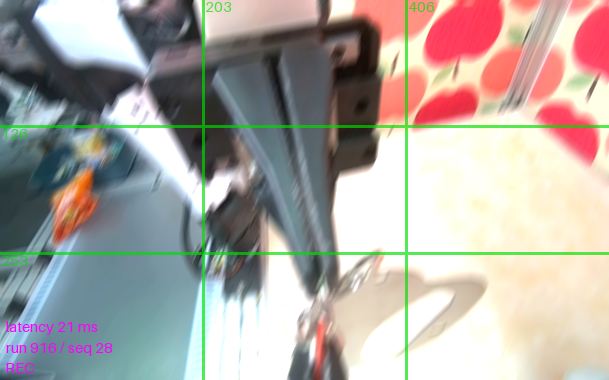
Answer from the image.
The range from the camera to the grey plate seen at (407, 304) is eleven centimetres.
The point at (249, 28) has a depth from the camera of thirteen centimetres.
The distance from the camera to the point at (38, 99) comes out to one hundred six centimetres.
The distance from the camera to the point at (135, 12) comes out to twenty-three centimetres.
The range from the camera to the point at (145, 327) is fifty-one centimetres.
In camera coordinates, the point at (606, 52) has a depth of fifty-three centimetres.
